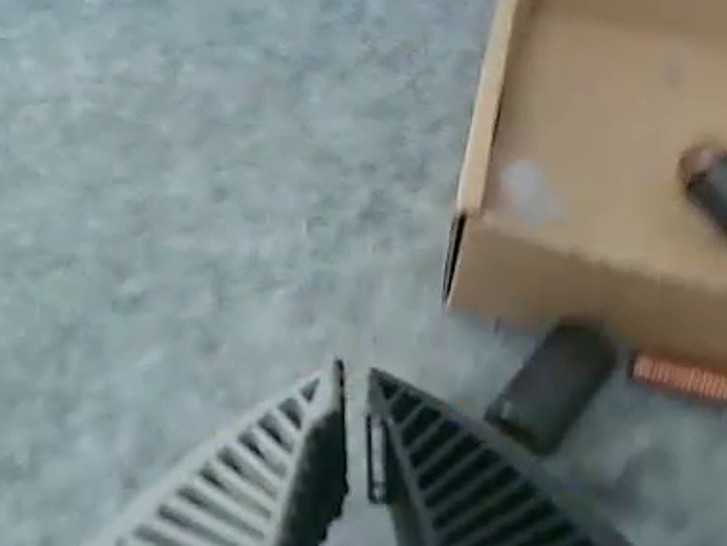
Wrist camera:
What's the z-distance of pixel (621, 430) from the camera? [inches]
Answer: 7.6in
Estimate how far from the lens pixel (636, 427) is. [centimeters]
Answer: 19.4cm
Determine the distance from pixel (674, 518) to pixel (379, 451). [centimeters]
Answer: 9.3cm
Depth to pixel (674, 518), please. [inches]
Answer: 7.2in
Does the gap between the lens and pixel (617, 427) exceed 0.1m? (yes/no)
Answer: yes
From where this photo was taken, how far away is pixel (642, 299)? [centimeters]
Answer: 19.1cm
